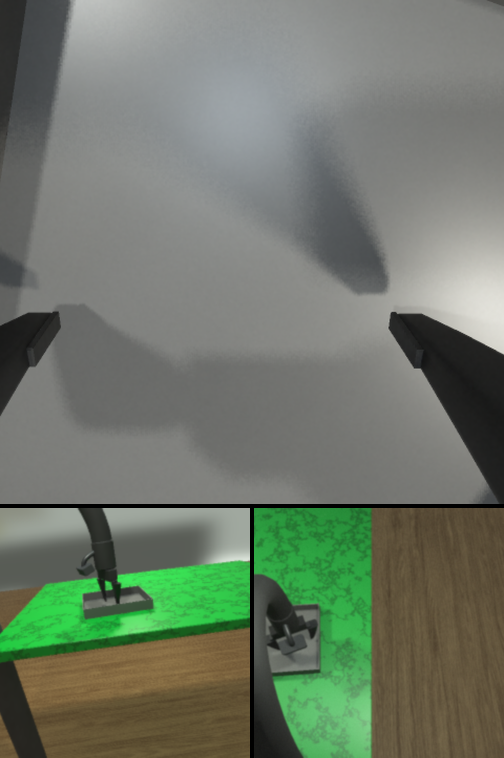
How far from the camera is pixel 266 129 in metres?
0.118

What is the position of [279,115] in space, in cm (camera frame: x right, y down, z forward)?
(0.7, -3.3, 11.7)

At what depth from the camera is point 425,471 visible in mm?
158

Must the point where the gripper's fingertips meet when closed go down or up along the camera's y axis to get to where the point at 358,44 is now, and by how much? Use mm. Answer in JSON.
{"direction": "up", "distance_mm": 65}

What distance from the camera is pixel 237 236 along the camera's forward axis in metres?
0.127

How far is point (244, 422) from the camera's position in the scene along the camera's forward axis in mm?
149

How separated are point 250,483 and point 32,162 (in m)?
0.120

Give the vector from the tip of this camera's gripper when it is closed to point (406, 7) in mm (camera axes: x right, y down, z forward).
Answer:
(41, -72, -16)

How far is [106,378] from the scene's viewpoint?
0.142 meters

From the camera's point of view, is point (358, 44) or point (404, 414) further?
point (404, 414)

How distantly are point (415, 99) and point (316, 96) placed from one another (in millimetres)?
23

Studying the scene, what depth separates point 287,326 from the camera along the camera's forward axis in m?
0.137

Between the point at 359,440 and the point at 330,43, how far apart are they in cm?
11.5

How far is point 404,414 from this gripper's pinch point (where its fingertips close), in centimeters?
6.7

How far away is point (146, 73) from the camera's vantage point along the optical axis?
112 mm

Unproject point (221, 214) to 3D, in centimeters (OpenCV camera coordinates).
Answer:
(-0.8, -1.0, 12.5)

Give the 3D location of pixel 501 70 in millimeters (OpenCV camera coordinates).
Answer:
(57, -42, 115)

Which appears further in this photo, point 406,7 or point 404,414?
point 404,414

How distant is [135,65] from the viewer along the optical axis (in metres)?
0.111

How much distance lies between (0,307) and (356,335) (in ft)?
0.333

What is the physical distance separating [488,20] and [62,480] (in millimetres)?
178

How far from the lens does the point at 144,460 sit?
15.4 centimetres

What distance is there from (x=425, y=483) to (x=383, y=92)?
12.3cm
